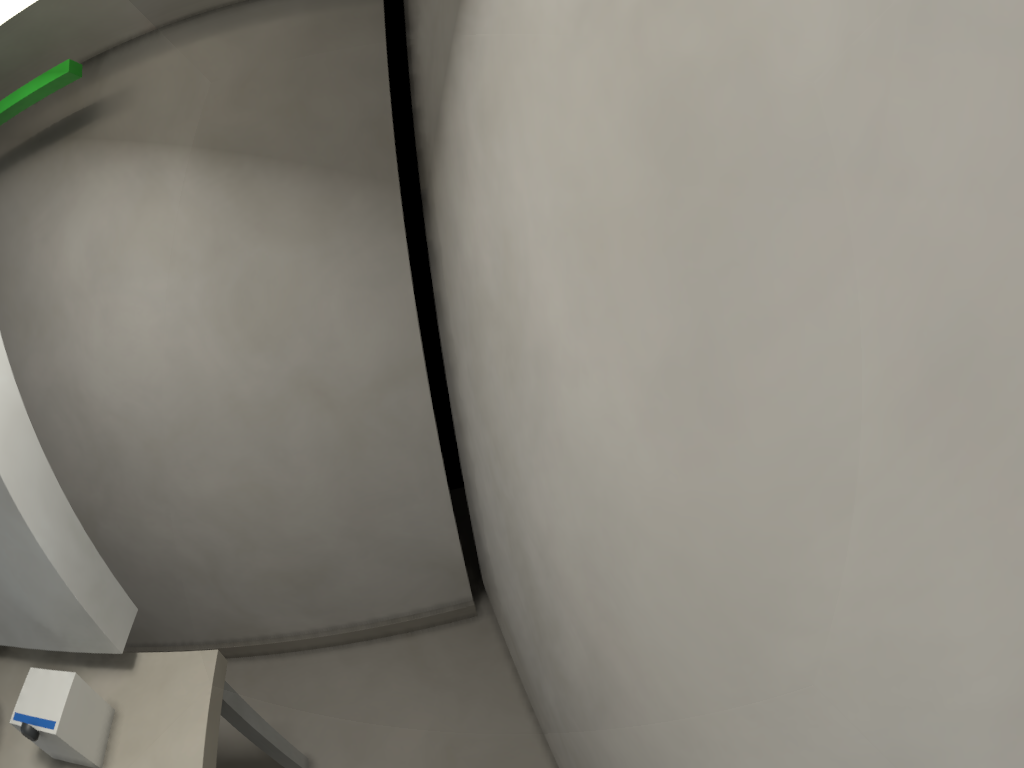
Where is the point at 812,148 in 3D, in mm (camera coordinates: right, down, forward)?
(126, -99, 139)

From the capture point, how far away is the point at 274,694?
56.30 inches

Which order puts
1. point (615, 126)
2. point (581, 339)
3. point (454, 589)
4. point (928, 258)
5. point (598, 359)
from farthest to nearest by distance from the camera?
point (454, 589)
point (581, 339)
point (598, 359)
point (615, 126)
point (928, 258)

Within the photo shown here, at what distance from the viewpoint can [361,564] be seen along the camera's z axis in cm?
162.3

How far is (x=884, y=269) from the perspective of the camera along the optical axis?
123 millimetres

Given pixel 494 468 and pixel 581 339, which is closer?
pixel 581 339

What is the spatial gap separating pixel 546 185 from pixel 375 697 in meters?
1.930

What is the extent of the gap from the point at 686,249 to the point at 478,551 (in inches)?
74.04

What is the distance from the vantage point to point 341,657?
1657mm

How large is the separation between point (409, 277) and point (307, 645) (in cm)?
170.0

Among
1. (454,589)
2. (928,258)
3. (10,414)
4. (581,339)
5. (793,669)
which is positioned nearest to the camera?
(928,258)

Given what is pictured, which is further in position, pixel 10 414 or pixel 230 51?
pixel 230 51

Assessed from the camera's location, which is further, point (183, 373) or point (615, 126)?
point (183, 373)

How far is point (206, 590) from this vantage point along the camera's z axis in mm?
1448

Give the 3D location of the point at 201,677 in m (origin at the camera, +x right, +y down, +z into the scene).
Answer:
(-0.830, 0.785, 0.803)

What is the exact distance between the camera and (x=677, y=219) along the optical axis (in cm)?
24.2

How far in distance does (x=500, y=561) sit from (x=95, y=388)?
4.945 ft

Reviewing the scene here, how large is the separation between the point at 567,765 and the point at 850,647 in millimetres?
1316

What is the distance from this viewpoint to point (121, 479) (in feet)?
3.889

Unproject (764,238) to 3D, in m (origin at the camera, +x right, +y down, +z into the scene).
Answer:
(0.121, -0.070, 0.182)

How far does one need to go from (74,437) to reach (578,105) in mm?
1878

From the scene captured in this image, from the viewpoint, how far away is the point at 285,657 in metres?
1.627

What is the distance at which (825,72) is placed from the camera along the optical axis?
11.6cm
